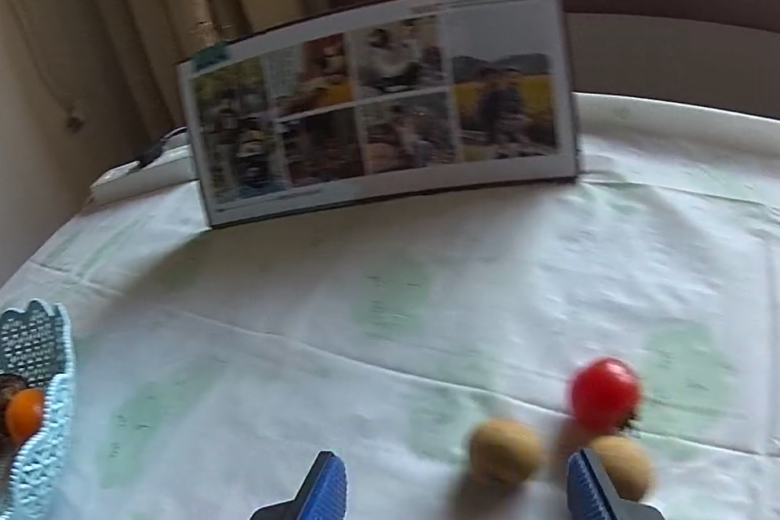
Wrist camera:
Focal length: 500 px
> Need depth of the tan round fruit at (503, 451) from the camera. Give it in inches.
approx. 6.7 in
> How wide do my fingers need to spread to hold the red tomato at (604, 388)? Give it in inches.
approx. 1.1 in
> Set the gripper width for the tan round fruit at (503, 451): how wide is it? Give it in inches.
approx. 1.0 in
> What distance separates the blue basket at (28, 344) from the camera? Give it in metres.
approx. 0.249 m
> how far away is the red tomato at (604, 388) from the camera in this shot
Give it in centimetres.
approx. 18.1 cm
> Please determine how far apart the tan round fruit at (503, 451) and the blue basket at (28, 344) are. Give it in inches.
approx. 12.6 in
